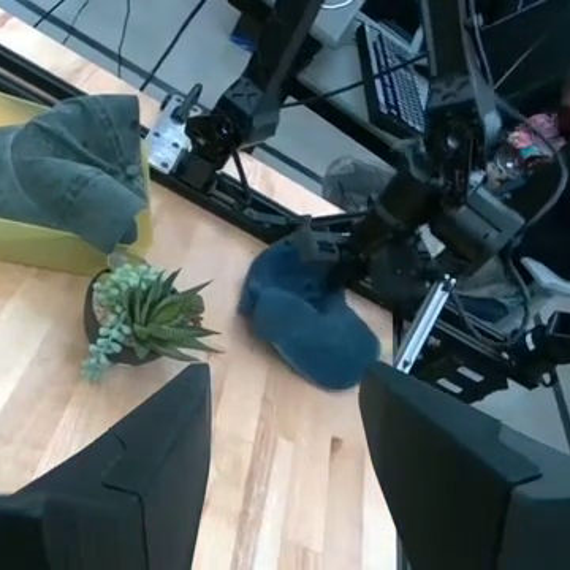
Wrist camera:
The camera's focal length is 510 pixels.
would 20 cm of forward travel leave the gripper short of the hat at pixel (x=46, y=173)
yes
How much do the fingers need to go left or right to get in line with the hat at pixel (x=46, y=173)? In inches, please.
left: 7.2
